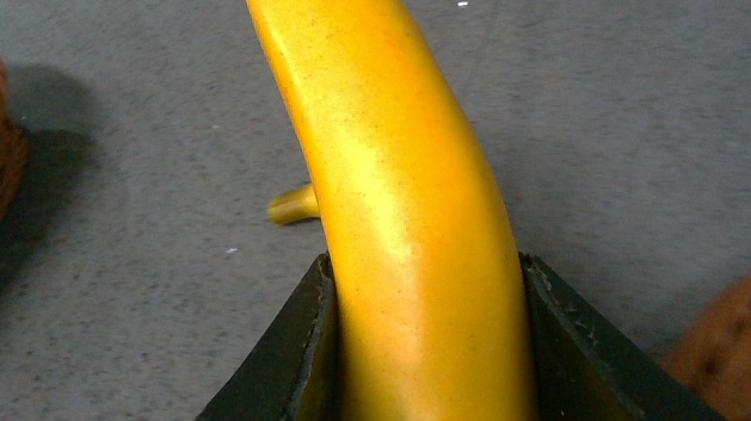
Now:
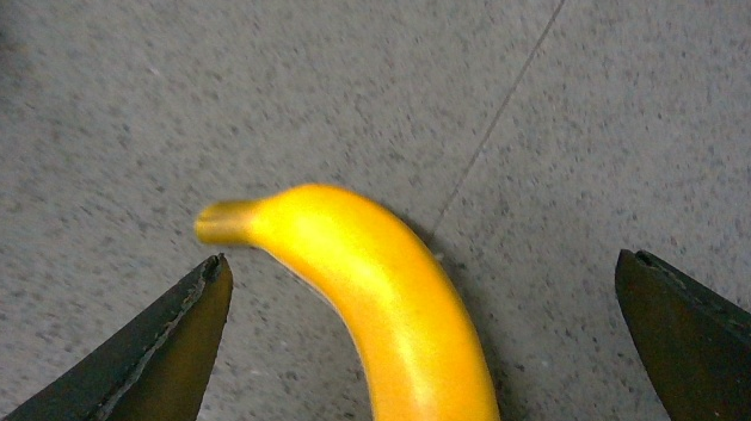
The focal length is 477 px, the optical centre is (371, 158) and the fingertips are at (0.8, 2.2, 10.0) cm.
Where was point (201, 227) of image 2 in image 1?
[272, 212]
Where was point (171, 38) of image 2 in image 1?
[221, 103]
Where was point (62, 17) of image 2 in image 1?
[141, 106]
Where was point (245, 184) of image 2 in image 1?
[295, 184]
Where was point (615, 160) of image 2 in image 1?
[549, 113]
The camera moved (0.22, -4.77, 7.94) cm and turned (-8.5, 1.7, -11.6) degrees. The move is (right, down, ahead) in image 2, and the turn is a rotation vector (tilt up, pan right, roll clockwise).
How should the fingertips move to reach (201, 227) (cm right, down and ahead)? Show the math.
Same point in image 1: (272, 212)
Lens distortion: small
Corrected for the turn = (272, 212) rotated by (8.5, -1.7, 11.6) degrees = (256, 119)
Shift in y = 119 - 227 = -108 px
Pixels from centre = 119 - 158 = -39 px
Depth = (focal length · move down - pixels from centre · move ahead) / shift = (477 · (-4.77) - (-39) · 7.94) / (-108) = (-2275.29 - (-309.66)) / (-108) = -1965.63 / (-108) = 18.2 cm
Right of the camera = (x - centre x) · depth / focal length = (201 - 371) · 18.2 / 477 = -6.5 cm
Down from the camera = (y - centre y) · depth / focal length = (227 - 158) · 18.2 / 477 = 2.6 cm
From the fingertips = (right, down, depth) - fingertips = (-6.5, 2.6, 18.2) - (0.8, 2.2, 10.0) = (-7.3, 0.4, 8.2) cm
Between the fingers? no
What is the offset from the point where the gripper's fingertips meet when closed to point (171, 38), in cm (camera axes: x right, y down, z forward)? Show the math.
Same point in image 1: (221, 103)
Lens distortion: small
Corrected for the turn = (221, 103) rotated by (8.5, -1.7, 11.6) degrees = (222, -3)
Shift in x = 222 - 171 = 51 px
Pixels from centre = 222 - 371 = -149 px
Depth = (focal length · move right - pixels from centre · move ahead) / shift = (477 · 0.22 - (-149) · 7.94) / 51 = (104.94 - (-1183.06)) / 51 = 1288 / 51 = 25.3 cm
Right of the camera = (x - centre x) · depth / focal length = (171 - 371) · 25.3 / 477 = -10.6 cm
Down from the camera = (y - centre y) · depth / focal length = (38 - 158) · 25.3 / 477 = -6.4 cm
From the fingertips = (right, down, depth) - fingertips = (-10.6, -6.4, 25.3) - (0.8, 2.2, 10.0) = (-11.4, -8.6, 15.3) cm
Between the fingers? no
